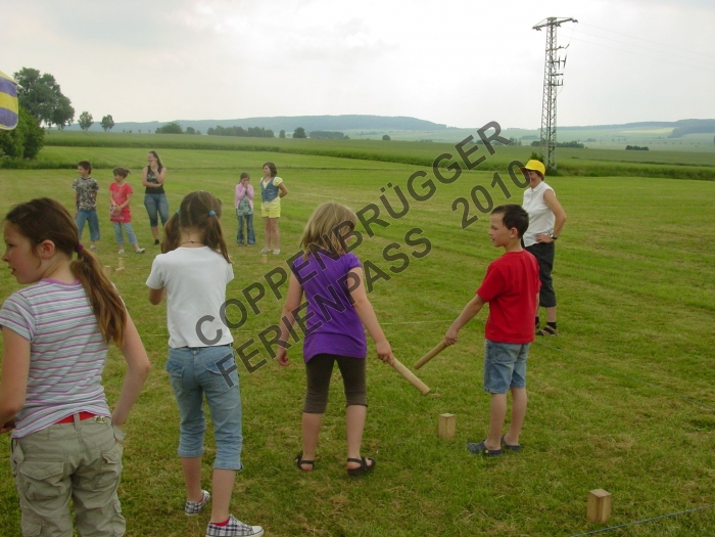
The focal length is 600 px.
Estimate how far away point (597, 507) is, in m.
3.94
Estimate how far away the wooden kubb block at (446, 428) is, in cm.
514.1
